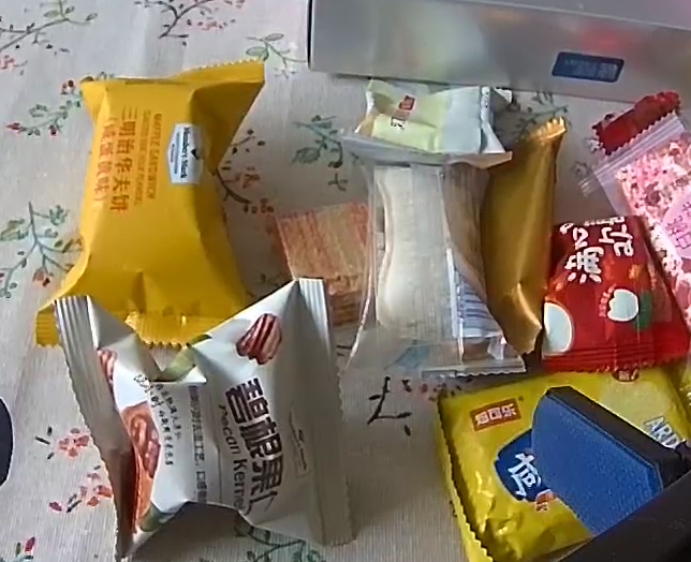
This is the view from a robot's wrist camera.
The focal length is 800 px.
**Question:** Report the depth value at the yellow waffle packet near [161, 205]. I need it in centimetres.
**Answer:** around 25.6 cm

**Question:** How far away from the viewer does point [276, 67] sit, in centimetres?
**Answer:** around 35.6 cm

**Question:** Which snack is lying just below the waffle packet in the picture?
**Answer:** The pecan kernel packet

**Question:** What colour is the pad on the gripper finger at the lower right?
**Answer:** Blue

**Question:** Tell me the distance between the camera and the white pecan-kernel packet near [231, 430]. I need it in centimetres.
**Answer:** around 20.4 cm

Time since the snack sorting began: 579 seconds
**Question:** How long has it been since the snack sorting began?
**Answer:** It has been 579 seconds since the snack sorting began.

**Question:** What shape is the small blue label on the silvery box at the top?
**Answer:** Rectangular

